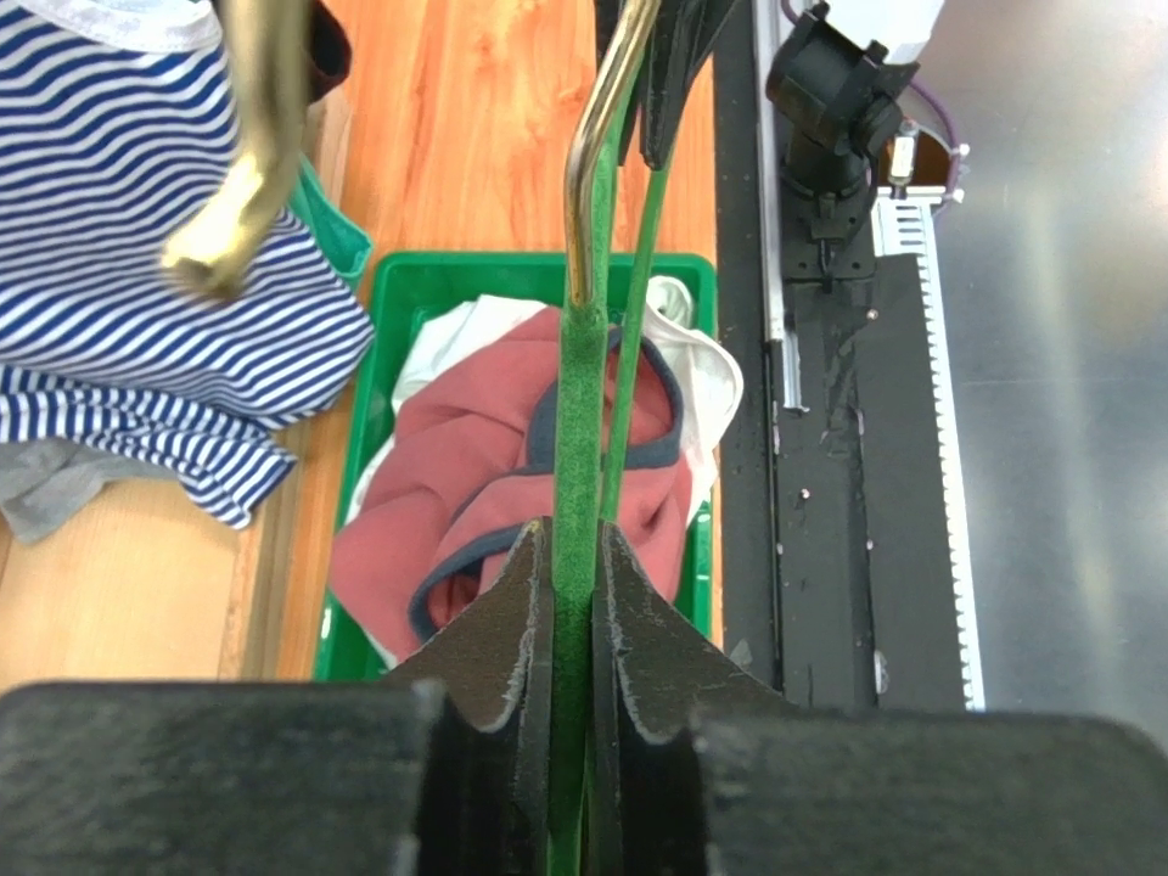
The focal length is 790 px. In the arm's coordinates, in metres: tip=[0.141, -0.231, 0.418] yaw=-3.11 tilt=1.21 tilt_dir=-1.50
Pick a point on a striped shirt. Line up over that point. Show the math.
Striped shirt: at (13, 125)
Going straight down, the gripper lands at: (575, 545)
Error right in the picture: about -0.241 m
Error up in the picture: about 0.193 m
Picture right, in the arm's axes = (cos(yaw), sin(yaw)) = (cos(-3.11), sin(-3.11)) = (-1.000, -0.032)
Picture up, in the arm's axes = (-sin(yaw), cos(yaw)) = (0.032, -1.000)
Move = error right * picture right + error up * picture up = -0.241 * (-1.000, -0.032) + 0.193 * (0.032, -1.000) = (0.247, -0.185) m
Goal = tip + move = (0.141, -0.231) + (0.247, -0.185) = (0.388, -0.416) m
Distance to move = sqrt(0.247^2 + (-0.185)^2) = 0.309 m
Already lined up (within 0.02 m)? 0.309 >= 0.02, so no
